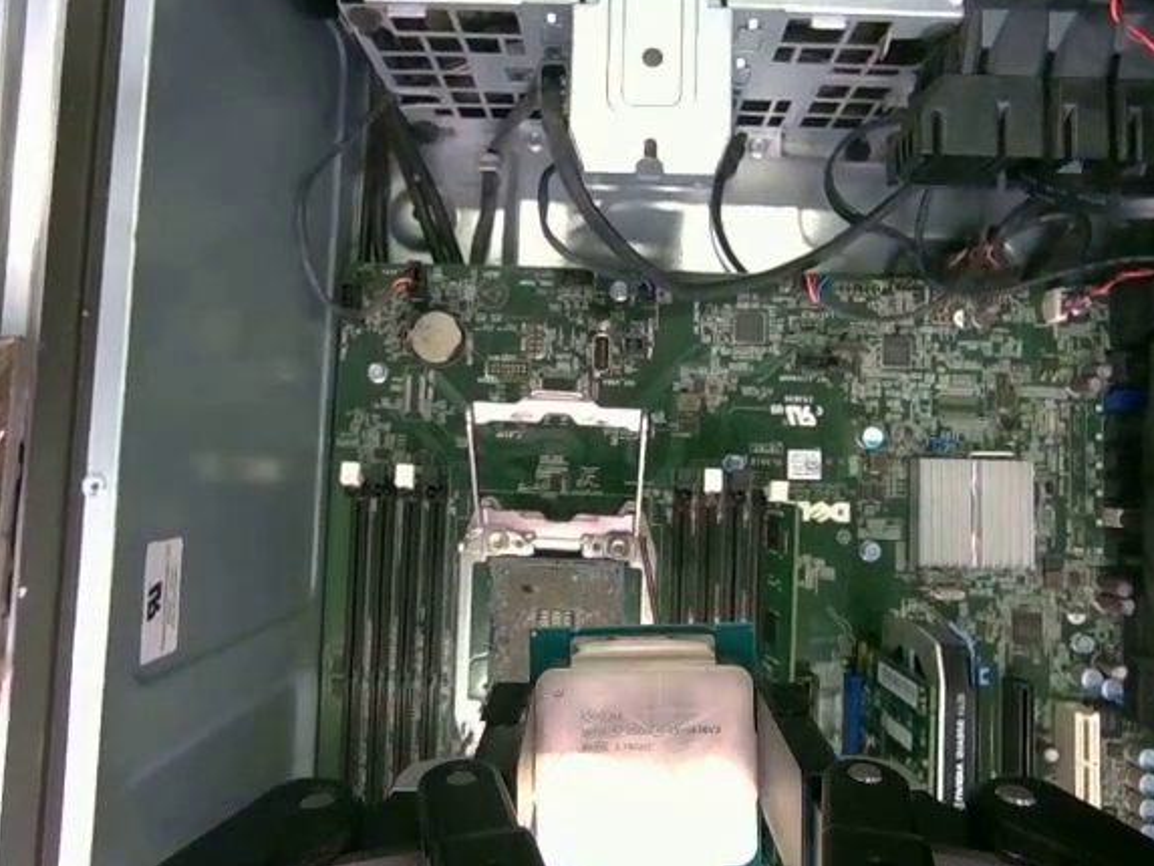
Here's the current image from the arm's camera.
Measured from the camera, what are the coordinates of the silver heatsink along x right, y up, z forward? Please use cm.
[13.8, -4.0, 30.0]
